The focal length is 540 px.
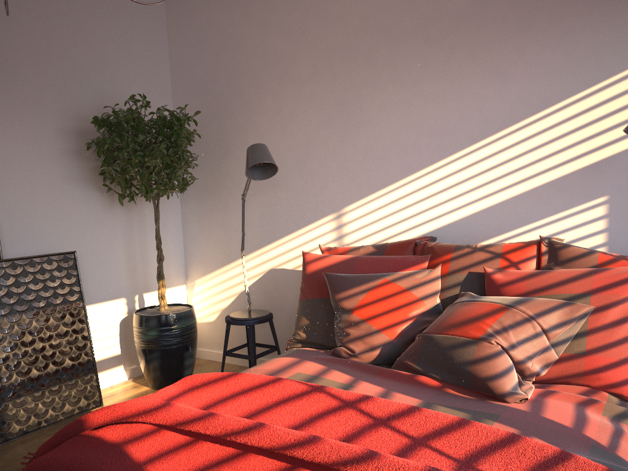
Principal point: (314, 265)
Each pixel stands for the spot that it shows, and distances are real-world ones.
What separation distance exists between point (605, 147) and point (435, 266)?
1.02 meters

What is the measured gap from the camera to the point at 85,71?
12.1 ft

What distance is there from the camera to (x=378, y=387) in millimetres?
2145

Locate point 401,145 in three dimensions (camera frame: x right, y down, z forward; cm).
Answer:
(53, -73, 330)

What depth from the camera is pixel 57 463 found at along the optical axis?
1.73 metres

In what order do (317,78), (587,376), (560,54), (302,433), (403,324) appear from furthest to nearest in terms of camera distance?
(317,78), (560,54), (403,324), (587,376), (302,433)

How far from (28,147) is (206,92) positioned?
1341 mm

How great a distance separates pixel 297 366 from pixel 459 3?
85.5 inches

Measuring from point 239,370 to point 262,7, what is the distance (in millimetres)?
2614

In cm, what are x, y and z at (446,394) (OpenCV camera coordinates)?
(51, 49, 209)

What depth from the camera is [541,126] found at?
2.85 metres

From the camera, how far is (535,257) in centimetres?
271

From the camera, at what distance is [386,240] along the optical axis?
3437 millimetres

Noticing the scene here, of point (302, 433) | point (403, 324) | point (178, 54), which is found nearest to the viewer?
point (302, 433)

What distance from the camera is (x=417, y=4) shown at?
10.3ft

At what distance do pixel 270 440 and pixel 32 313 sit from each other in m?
2.35

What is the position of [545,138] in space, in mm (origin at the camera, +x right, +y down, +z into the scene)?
(1214, -666, 2847)

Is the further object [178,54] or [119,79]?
[178,54]

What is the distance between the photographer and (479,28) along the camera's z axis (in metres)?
2.96

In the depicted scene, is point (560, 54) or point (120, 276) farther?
point (120, 276)

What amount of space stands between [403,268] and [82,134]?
7.78ft

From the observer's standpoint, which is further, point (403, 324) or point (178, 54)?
point (178, 54)

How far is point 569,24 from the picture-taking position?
272cm
